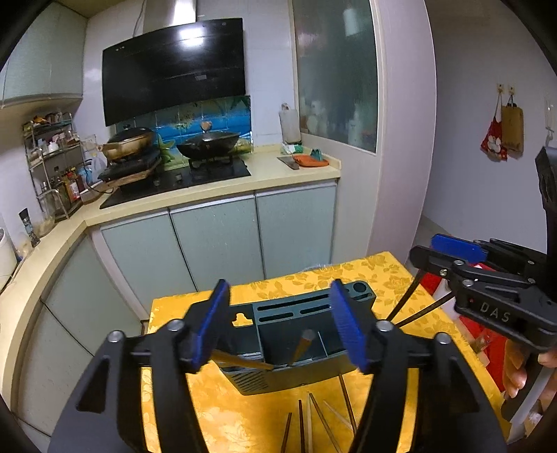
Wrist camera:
The camera sees the spot at (x=458, y=175) at a depth of 138.9 cm.
Judging by eye, the spot at (x=345, y=243) is 100.3 cm from the camera.
Taking depth into account, the spot at (x=282, y=57) and the spot at (x=345, y=243) are 120.1 cm apart.
The spot at (x=282, y=57) has a depth from the camera of 103.5 cm.
Comparing the spot at (x=320, y=74) and the spot at (x=406, y=81), the more distant object is the spot at (x=320, y=74).
